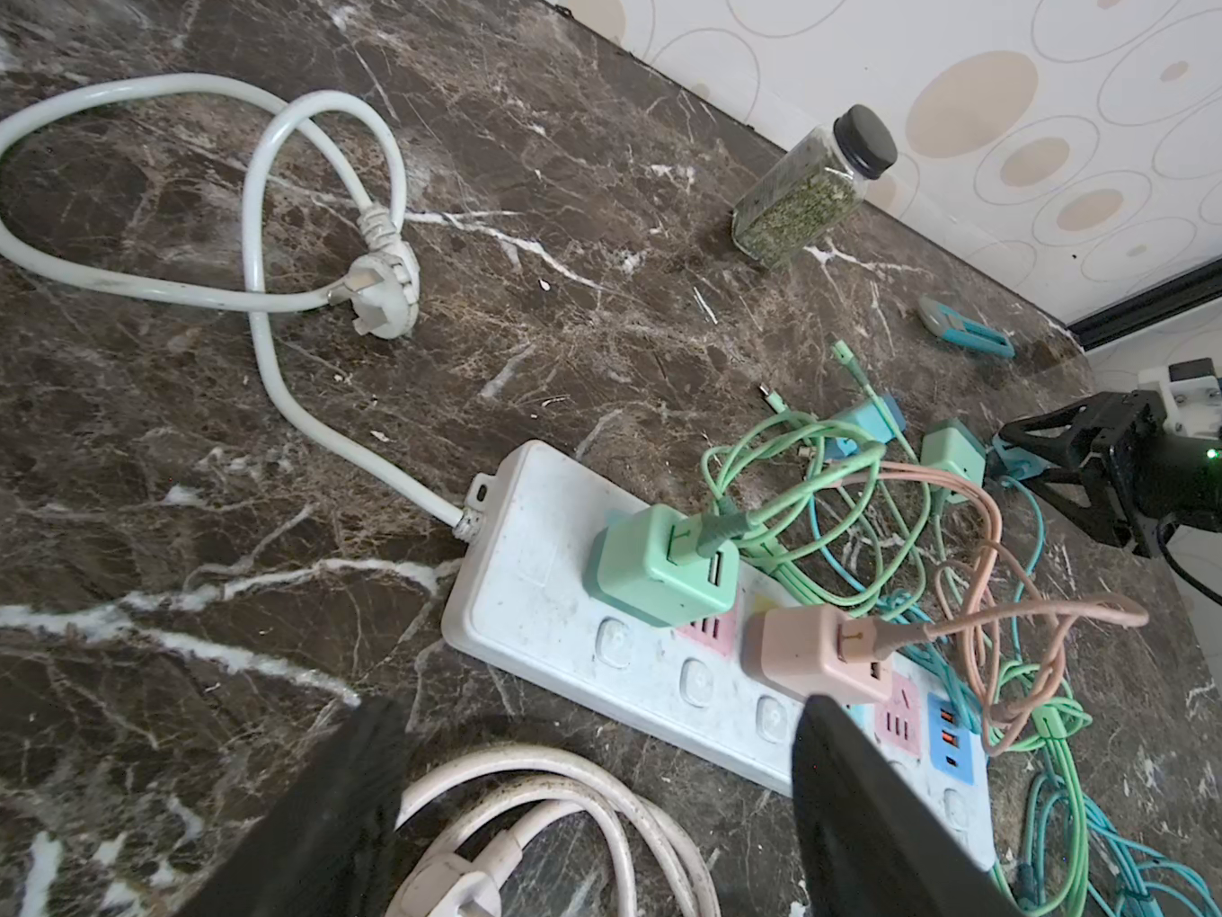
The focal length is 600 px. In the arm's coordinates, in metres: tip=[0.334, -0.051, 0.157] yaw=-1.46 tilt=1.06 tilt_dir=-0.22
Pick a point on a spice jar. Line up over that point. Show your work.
Spice jar: at (810, 191)
Where the gripper would land: (366, 742)
Error right in the picture ≈ 0.210 m
Error up in the picture ≈ 0.287 m
Picture right, in the arm's axes = (cos(yaw), sin(yaw)) = (cos(-1.46), sin(-1.46)) = (0.111, -0.994)
Picture up, in the arm's axes = (-sin(yaw), cos(yaw)) = (0.994, 0.111)
Move = error right × picture right + error up × picture up = 0.210 × (0.111, -0.994) + 0.287 × (0.994, 0.111) = (0.309, -0.177) m
Target = tip + move = (0.334, -0.051) + (0.309, -0.177) = (0.643, -0.228) m
Length of the move = √(0.309² + (-0.177)²) = 0.356 m
Lined up before moving (within 0.02 m)? 0.356 ≥ 0.02, so no
